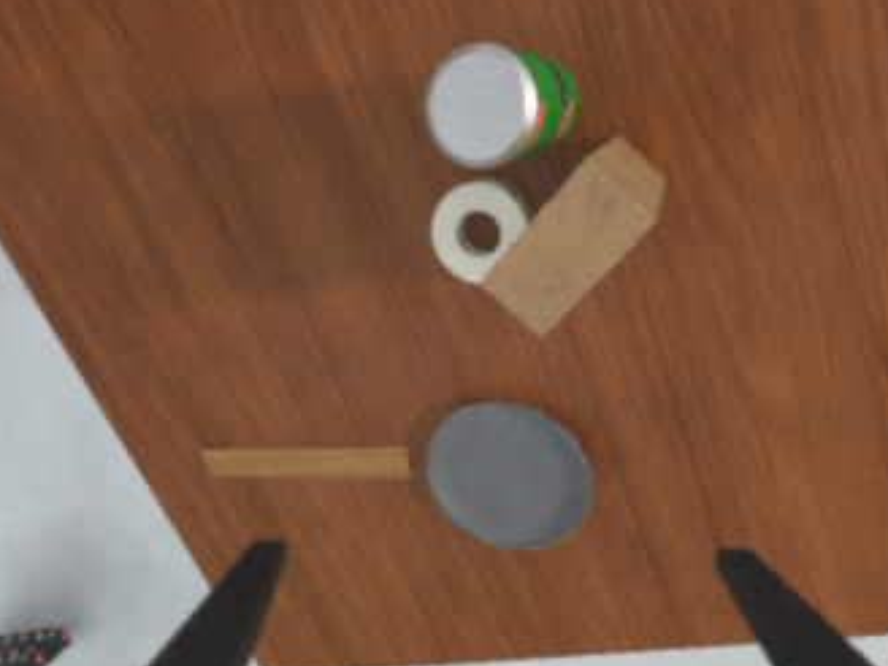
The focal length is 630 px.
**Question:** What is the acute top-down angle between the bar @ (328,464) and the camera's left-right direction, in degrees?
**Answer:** 11

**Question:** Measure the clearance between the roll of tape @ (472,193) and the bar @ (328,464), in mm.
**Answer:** 165

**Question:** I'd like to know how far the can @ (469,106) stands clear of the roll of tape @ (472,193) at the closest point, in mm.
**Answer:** 27

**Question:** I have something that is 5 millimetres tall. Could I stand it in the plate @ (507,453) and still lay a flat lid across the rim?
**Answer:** Yes.

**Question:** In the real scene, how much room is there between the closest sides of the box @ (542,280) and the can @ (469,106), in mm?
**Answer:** 26

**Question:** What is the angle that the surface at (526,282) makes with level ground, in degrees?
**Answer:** 0

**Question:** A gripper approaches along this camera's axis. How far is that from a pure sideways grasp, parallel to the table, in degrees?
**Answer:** 62

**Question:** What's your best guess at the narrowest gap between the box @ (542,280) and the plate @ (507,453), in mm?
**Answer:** 114

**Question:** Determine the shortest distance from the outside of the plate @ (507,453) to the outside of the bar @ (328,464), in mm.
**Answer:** 19

